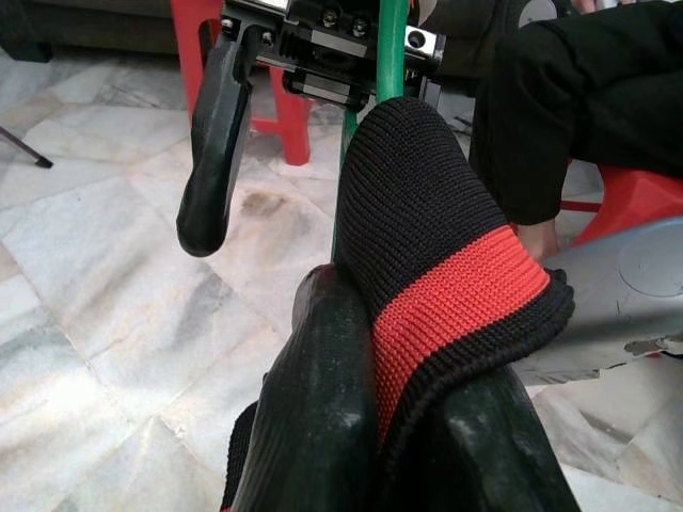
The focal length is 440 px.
The point at (242,74) sits 0.145 m from the camera.
The camera is separated from the point at (160,346) by 0.900 m.
The camera sees the point at (162,444) at a depth of 0.786 m.
From the viewpoint of this photo, the point at (12,382) is 0.833 m away.
Measured point to point, the point at (308,90) and the point at (12,382) are 0.971 m apart.
In terms of distance to the camera, between the point at (656,191) and the point at (634,472) the larger belongs to the point at (634,472).
From where the picture was taken, the point at (308,90) is about 0.171 m away.
The distance from the point at (162,444) to the point at (656,191) is 0.919 m.
